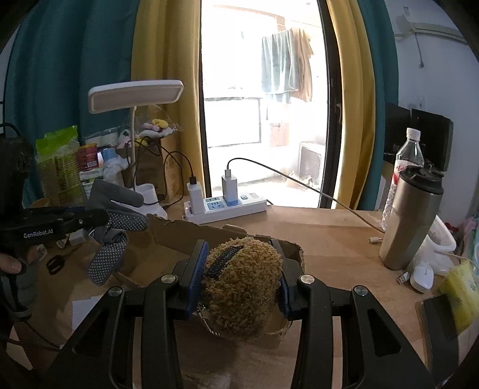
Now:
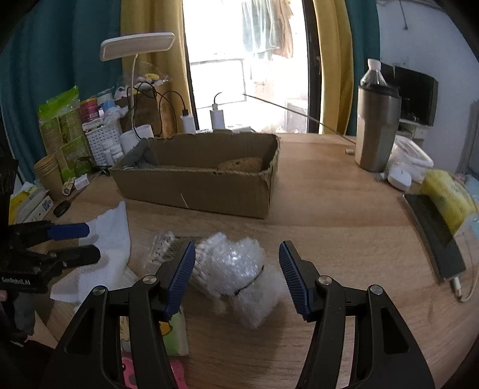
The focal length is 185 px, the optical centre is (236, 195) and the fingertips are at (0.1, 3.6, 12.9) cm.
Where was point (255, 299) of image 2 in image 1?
out of view
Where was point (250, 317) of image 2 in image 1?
out of view
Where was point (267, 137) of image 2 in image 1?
[288, 246]
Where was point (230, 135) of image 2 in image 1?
[244, 236]
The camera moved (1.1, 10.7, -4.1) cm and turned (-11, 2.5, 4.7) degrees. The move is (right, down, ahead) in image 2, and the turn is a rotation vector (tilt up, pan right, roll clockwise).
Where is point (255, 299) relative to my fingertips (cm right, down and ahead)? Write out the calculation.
In image 1: out of view, so can't triangulate
Estimated depth ≈ 11.9 cm
Right of the camera ≈ 1.4 cm
Down from the camera ≈ 7.6 cm
From the fingertips = (right, down, depth) - fingertips = (1.4, 7.6, 11.9) - (0.1, 3.6, 12.9) = (1.3, 4.0, -1.0) cm
If I closed now, would that point be between the fingertips? no
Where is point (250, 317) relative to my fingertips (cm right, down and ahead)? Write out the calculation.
In image 1: out of view, so can't triangulate
Estimated depth ≈ 11.7 cm
Right of the camera ≈ 1.0 cm
Down from the camera ≈ 9.1 cm
From the fingertips = (right, down, depth) - fingertips = (1.0, 9.1, 11.7) - (0.1, 3.6, 12.9) = (0.9, 5.5, -1.2) cm
If I closed now, would that point be between the fingertips? no
